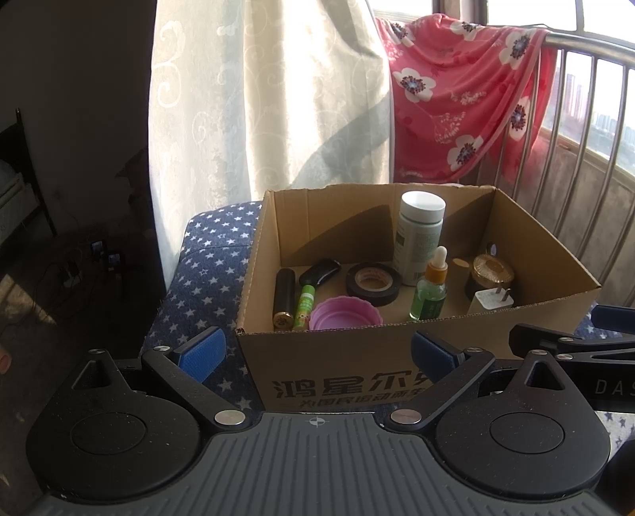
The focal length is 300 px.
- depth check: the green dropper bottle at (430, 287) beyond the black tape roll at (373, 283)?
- no
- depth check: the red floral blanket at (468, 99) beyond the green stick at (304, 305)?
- yes
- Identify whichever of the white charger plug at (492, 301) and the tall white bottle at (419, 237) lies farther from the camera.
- the tall white bottle
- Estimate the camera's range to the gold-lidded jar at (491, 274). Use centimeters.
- about 29.6 centimeters
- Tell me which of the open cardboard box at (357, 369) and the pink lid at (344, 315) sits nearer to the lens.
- the open cardboard box
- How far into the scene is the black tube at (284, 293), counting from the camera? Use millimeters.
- about 313 millimeters
